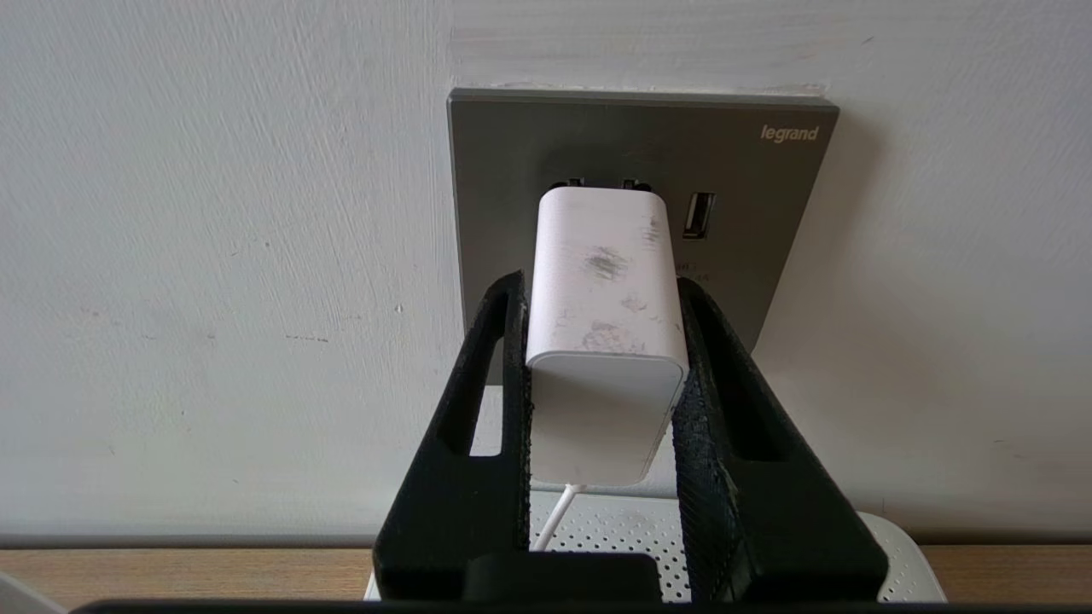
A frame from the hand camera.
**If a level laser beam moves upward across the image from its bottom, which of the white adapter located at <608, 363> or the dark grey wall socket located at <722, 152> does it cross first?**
the white adapter

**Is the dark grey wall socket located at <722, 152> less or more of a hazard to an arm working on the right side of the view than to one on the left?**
more

